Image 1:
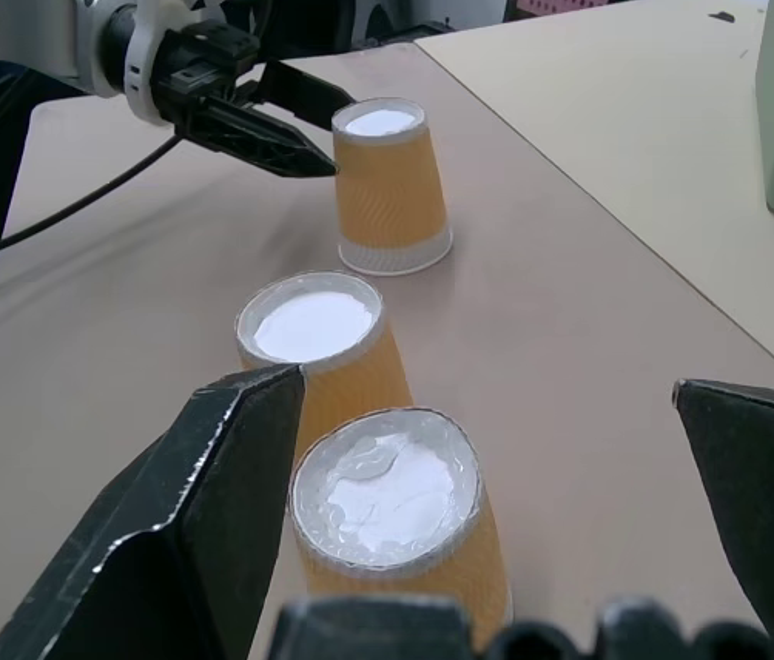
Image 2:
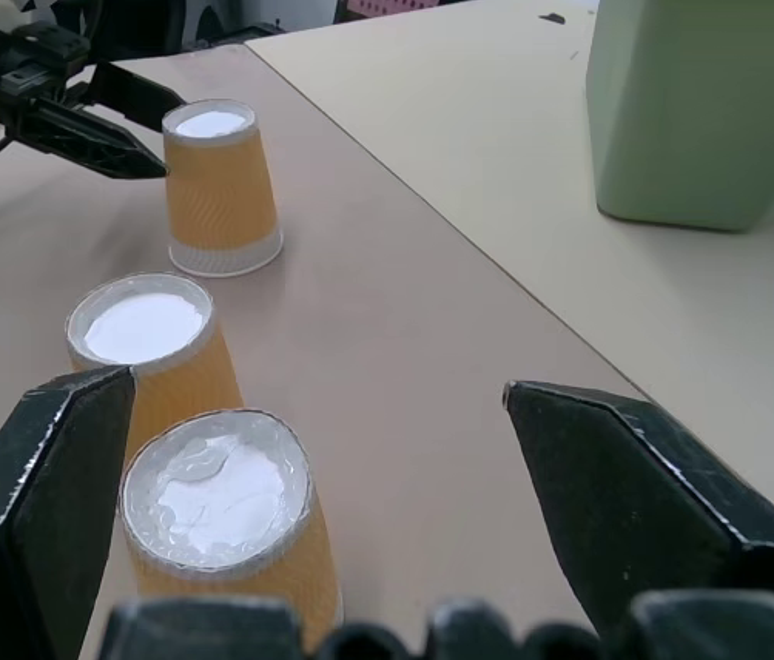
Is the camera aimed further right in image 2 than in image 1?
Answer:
Yes.
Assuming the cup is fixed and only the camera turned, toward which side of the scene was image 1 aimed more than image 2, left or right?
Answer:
Left.
